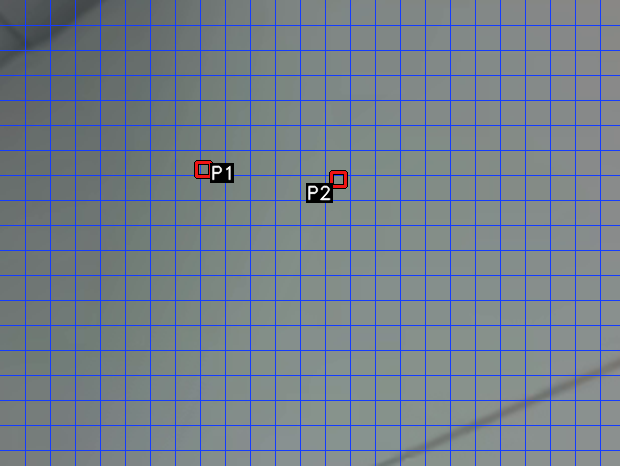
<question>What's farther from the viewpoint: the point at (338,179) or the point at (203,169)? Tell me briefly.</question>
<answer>I think the point at (203,169).</answer>
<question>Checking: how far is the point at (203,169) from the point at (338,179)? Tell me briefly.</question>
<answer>That's roughly 112 millimeters.</answer>
